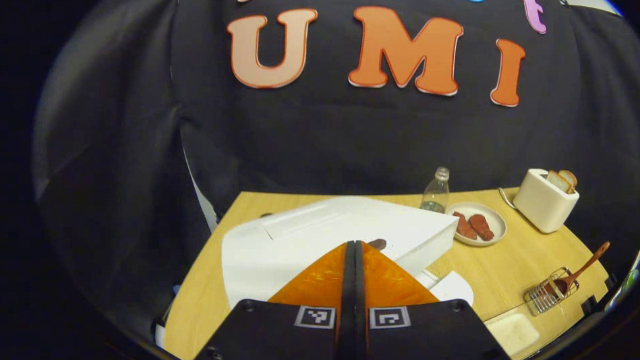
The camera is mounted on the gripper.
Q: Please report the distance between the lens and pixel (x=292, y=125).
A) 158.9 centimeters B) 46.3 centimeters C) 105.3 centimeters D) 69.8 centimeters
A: D
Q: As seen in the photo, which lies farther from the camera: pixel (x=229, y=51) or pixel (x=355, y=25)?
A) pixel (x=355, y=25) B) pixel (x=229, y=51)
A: B
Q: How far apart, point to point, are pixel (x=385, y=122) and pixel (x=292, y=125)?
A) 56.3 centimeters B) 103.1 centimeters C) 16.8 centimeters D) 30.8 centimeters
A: D
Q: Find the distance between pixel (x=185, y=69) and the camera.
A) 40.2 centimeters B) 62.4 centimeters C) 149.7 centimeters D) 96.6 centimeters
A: B
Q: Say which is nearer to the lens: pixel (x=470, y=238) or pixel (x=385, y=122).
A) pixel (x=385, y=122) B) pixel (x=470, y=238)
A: B
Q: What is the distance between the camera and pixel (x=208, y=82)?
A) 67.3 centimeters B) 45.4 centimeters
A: A
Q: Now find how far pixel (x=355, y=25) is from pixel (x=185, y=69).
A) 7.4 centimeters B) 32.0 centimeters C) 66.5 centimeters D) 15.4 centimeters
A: C
